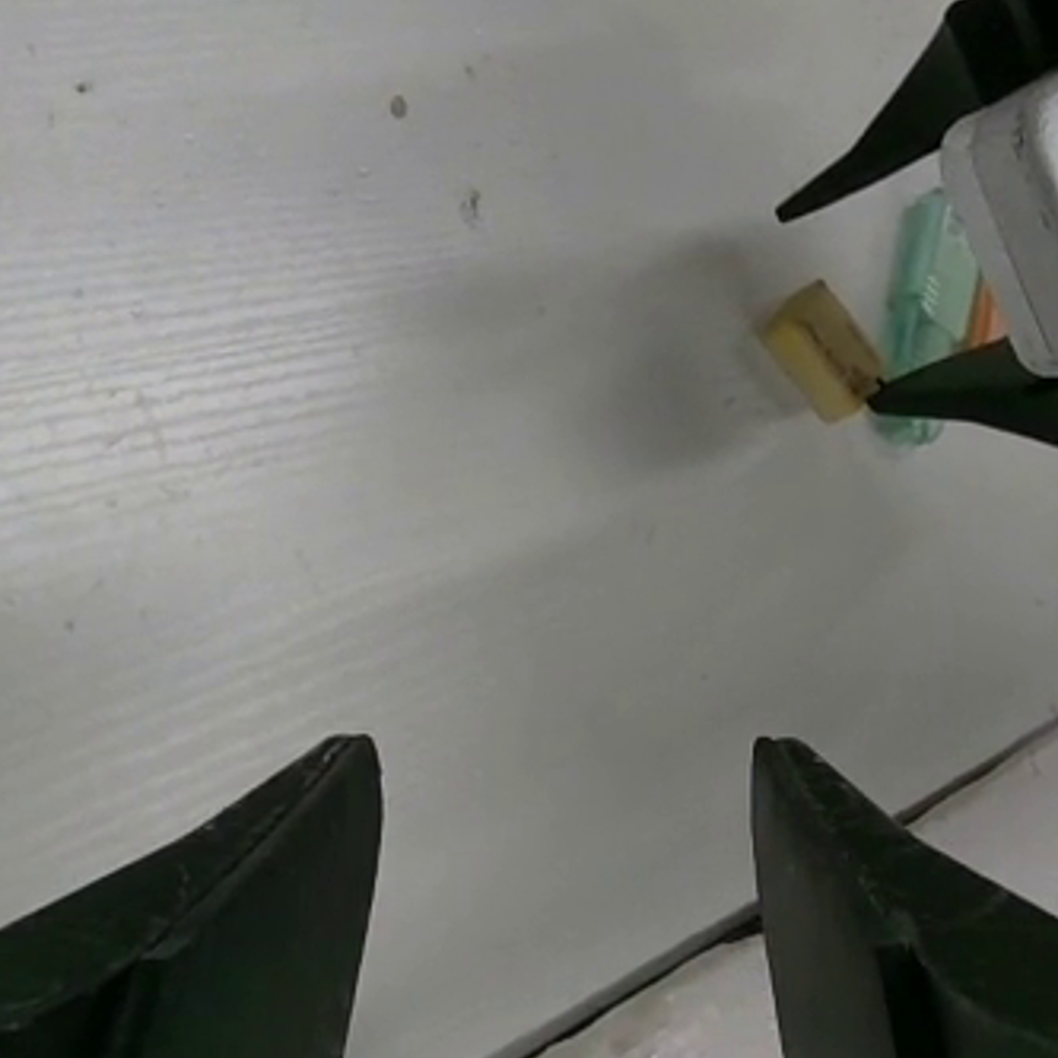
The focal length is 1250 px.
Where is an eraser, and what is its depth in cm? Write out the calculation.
Location: (821, 357)
Edges: (786, 303), (864, 407)
Size in the image = √((864 − 786)² + (407 − 303)²) = 130 px
True size ≈ 3.6 cm
Distance = focal length × true size ÷ size in the image = 1250 × 3.6 ÷ 130 = 34.6 cm
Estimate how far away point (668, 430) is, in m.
0.317
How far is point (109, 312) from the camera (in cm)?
24.4
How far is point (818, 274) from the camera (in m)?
0.358
